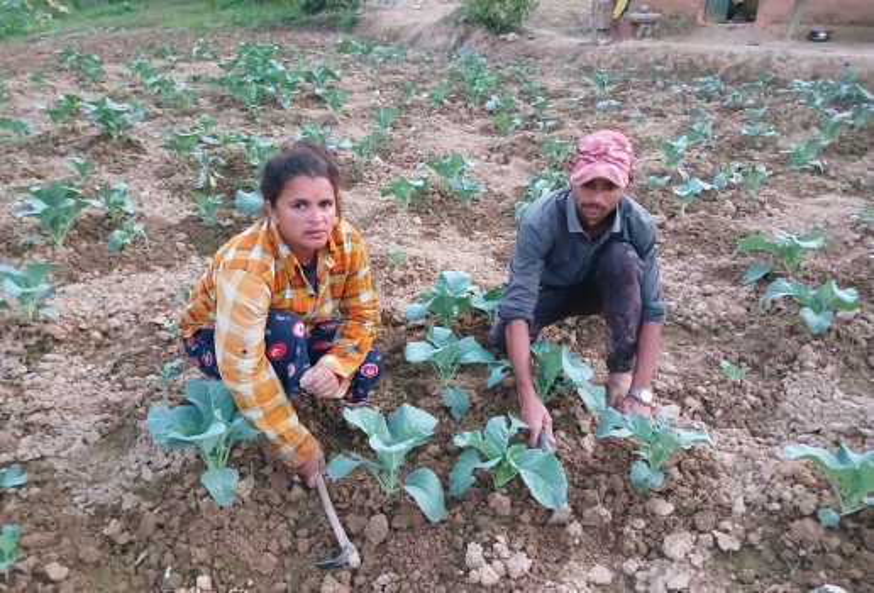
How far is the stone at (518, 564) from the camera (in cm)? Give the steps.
Endpoints: (504, 563), (532, 563)
True span ≈ 8.6 cm
Apparent span = 532 - 504 = 28 px
Focal length ≈ 680 px
Depth = focal length × true span / apparent span = 680 × 8.6 / 28 = 208.9 cm
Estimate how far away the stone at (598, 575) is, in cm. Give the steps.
Endpoints: (586, 574), (613, 574)
True span ≈ 8.4 cm
Apparent span = 613 - 586 = 27 px
Depth = focal length × true span / apparent span = 680 × 8.4 / 27 = 211.6 cm
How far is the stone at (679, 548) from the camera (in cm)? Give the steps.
Endpoints: (662, 546), (693, 546)
True span ≈ 10.1 cm
Apparent span = 693 - 662 = 31 px
Depth = focal length × true span / apparent span = 680 × 10.1 / 31 = 221.5 cm
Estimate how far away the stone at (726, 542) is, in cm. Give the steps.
Endpoints: (714, 537), (740, 545)
True span ≈ 8.9 cm
Apparent span = √((740 - 714)² + (545 - 537)²) = 27 px
Depth = focal length × true span / apparent span = 680 × 8.9 / 27 = 224.1 cm
